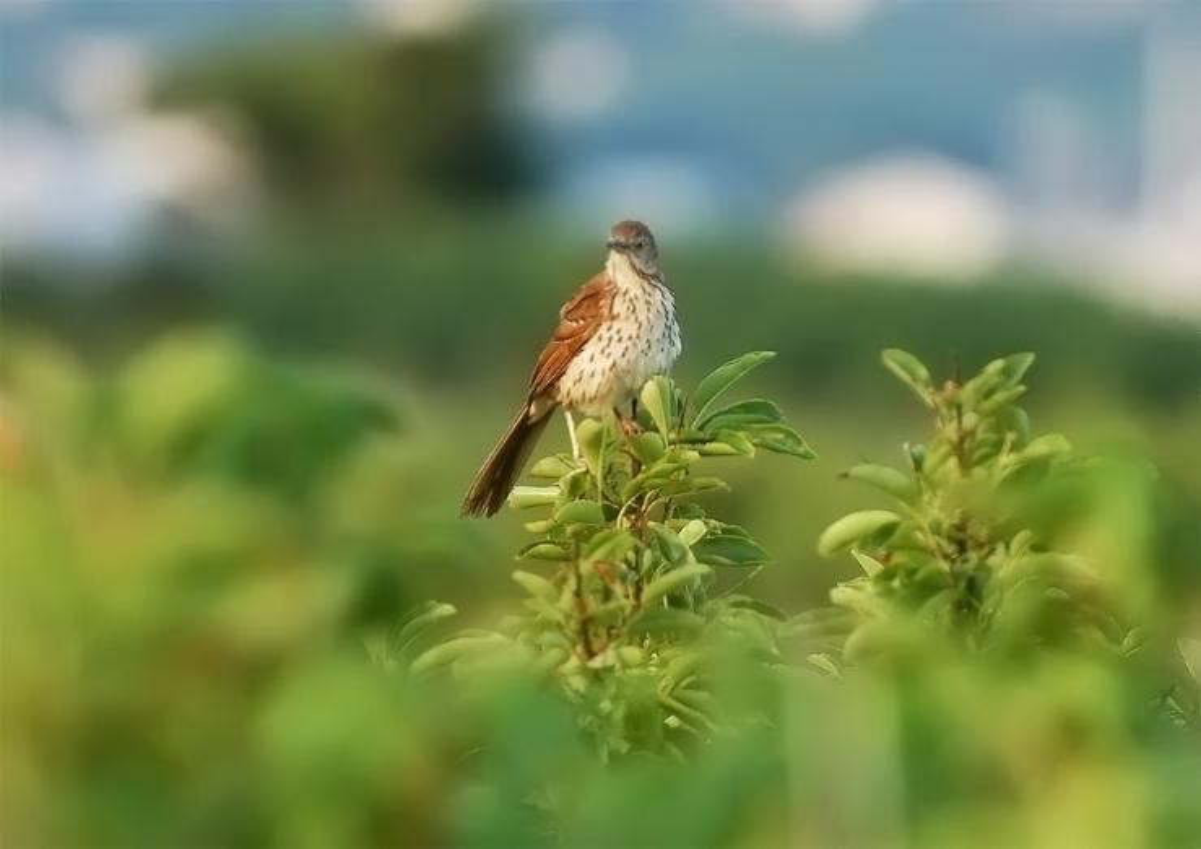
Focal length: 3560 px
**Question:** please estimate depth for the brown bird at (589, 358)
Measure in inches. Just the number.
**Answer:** 100.4

